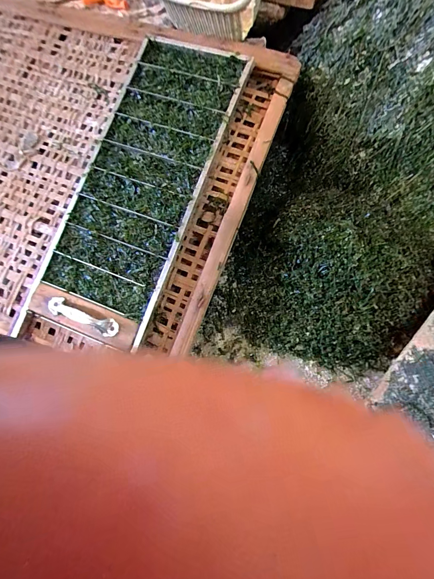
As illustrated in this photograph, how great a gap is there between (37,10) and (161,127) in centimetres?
50.0

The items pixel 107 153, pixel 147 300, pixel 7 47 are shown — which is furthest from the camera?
pixel 7 47

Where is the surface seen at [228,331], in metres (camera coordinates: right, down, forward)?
(0.023, 0.087, 0.582)

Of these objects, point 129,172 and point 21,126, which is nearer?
point 129,172

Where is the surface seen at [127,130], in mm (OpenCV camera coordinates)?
(-187, -332, 589)

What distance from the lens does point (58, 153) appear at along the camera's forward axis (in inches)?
24.80

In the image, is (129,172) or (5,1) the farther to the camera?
(5,1)

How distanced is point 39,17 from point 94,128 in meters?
0.35

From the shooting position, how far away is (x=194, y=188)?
54.4cm

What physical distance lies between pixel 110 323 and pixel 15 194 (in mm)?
384

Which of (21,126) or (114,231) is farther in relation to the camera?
(21,126)

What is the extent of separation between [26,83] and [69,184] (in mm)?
294

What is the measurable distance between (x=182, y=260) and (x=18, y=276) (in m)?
0.35

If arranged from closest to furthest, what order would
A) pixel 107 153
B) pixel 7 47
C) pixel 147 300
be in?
pixel 147 300, pixel 107 153, pixel 7 47

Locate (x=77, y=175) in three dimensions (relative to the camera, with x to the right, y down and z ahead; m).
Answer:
(-0.302, -0.247, 0.610)

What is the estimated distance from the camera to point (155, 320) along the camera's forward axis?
544mm

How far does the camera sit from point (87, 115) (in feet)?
2.10

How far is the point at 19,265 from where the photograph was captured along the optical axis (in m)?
0.59

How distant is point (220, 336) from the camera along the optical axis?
1.894ft

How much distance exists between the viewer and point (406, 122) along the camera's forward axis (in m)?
0.60

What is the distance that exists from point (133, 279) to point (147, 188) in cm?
18.5

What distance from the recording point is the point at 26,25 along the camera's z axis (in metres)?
0.70

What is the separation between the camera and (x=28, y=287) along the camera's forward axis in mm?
584
